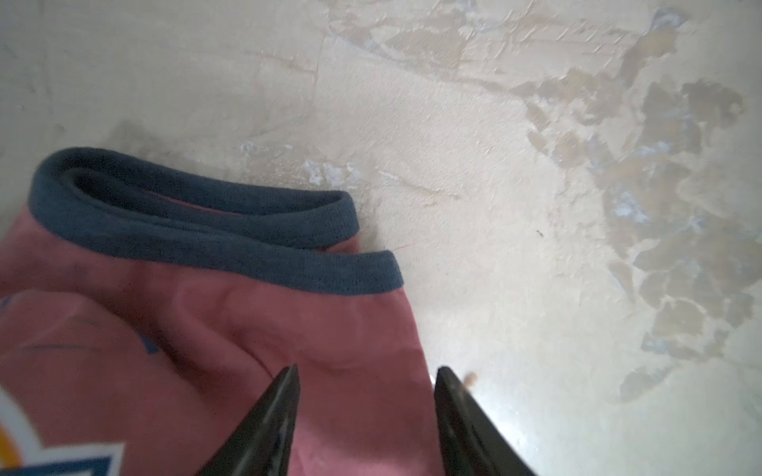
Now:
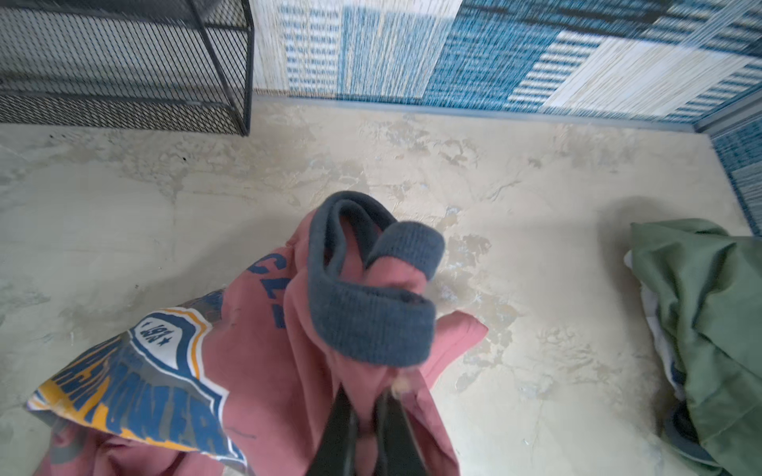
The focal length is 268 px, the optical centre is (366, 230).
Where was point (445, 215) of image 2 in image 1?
[649, 30]
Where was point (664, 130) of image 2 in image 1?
out of view
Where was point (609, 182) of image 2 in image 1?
out of view
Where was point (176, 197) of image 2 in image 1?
out of view
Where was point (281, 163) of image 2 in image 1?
out of view
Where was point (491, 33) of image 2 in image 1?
out of view
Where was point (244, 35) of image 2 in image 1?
out of view
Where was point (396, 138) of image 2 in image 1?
out of view
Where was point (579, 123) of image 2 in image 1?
out of view
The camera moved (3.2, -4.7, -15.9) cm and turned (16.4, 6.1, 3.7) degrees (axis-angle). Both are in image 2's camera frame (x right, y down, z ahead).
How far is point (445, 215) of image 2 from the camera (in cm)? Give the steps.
Same point in image 1: (649, 30)
Lens distortion: small, but non-square pixels can throw off triangulation
Depth ≈ 34.9 cm
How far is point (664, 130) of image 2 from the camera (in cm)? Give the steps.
Same point in image 1: out of view, so can't triangulate
Depth ≈ 46.6 cm
